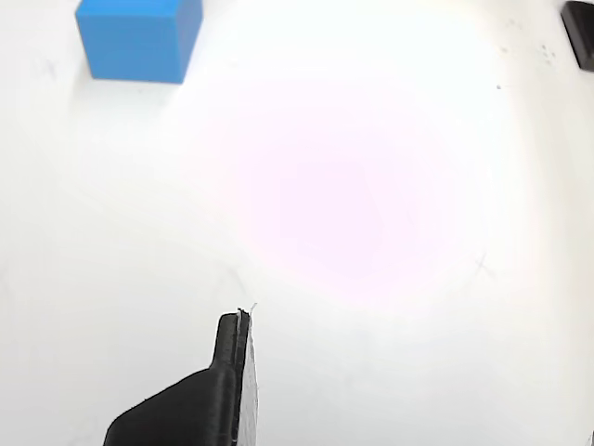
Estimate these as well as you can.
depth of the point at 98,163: 29.4 centimeters
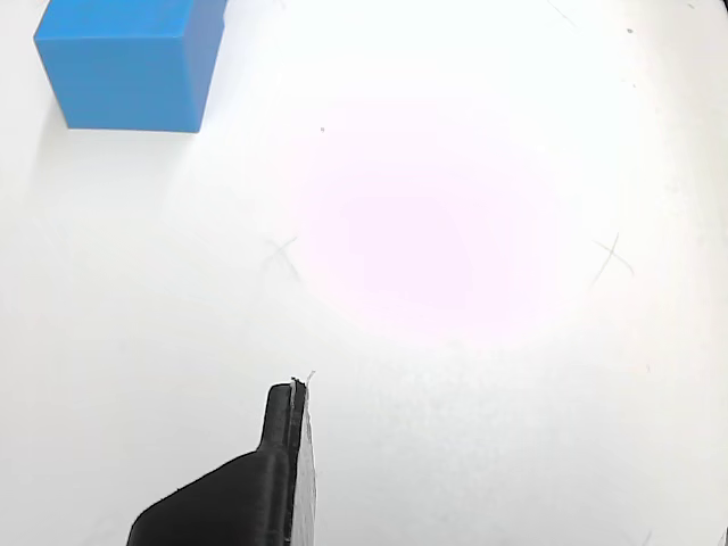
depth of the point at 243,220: 25.6 centimeters
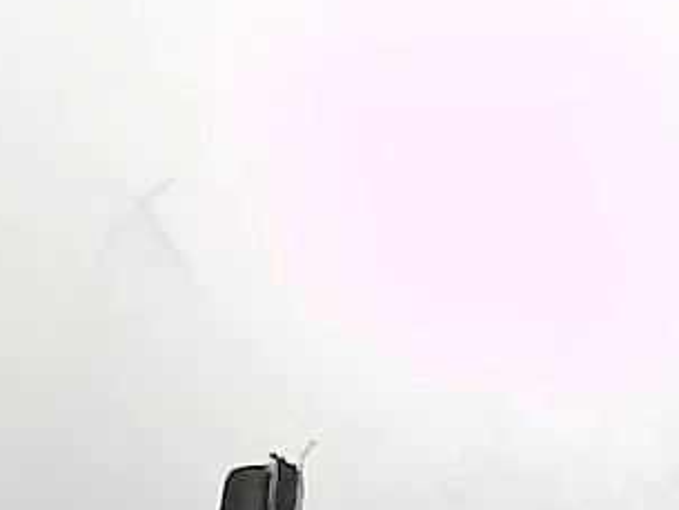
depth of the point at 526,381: 24.7 centimeters
